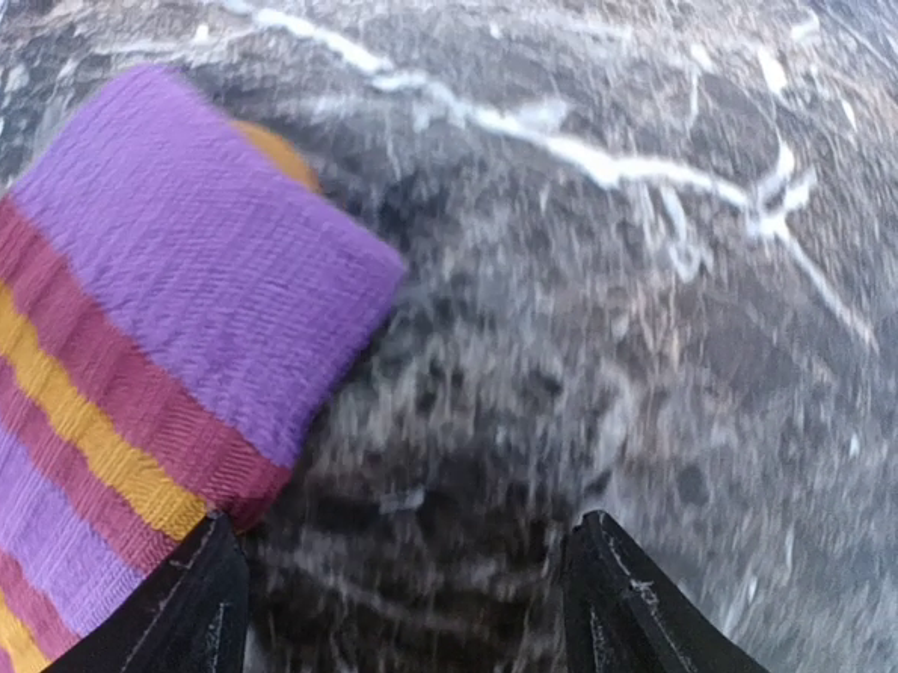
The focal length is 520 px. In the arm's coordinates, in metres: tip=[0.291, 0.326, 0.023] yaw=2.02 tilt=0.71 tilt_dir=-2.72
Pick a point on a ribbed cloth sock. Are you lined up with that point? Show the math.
Ribbed cloth sock: pixel (151, 316)
Where the gripper would land, going straight down: (405, 532)
Offset right in the image ≈ -0.044 m
Offset up in the image ≈ 0.038 m
Image right, in the arm's axes = (cos(yaw), sin(yaw)) = (cos(2.02), sin(2.02)) = (-0.434, 0.901)
Image up, in the arm's axes = (-sin(yaw), cos(yaw)) = (-0.901, -0.434)
Move = offset right × image right + offset up × image up = -0.044 × (-0.434, 0.901) + 0.038 × (-0.901, -0.434) = (-0.015, -0.056) m
New position = tip + move = (0.291, 0.326) + (-0.015, -0.056) = (0.276, 0.270) m
Distance to move = √((-0.015)² + (-0.056)²) = 0.058 m
Lined up (within 0.02 m)? 0.058 ≥ 0.02, so no
